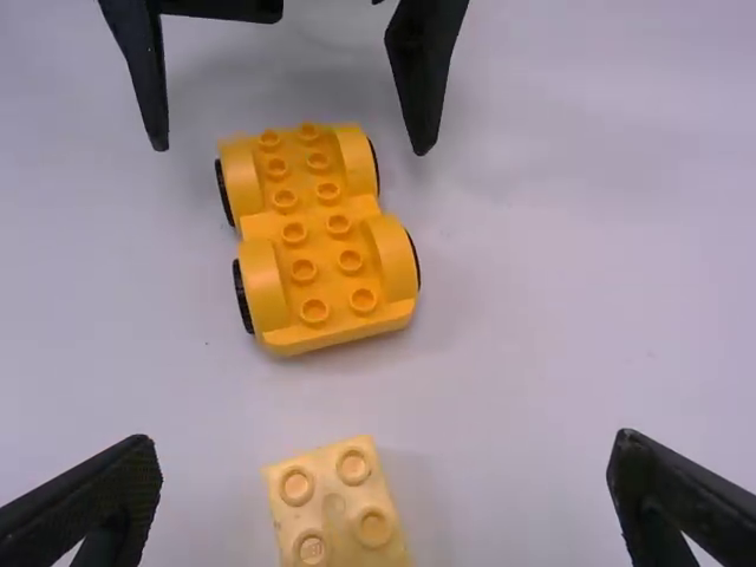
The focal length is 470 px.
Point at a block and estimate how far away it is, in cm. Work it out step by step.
Pixel: (332, 507)
Edge pixels: (275, 531), (390, 499)
Size in pixels = sqrt((390 - 275)^2 + (531 - 499)^2) = 119 px
Actual size: about 3.1 cm
Distance from the camera = focal length * actual size / size in pixels = 470 * 3.1 / 119 = 12.2 cm
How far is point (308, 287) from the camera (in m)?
0.15
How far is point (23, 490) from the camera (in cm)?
13.6
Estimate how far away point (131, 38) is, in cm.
13.8
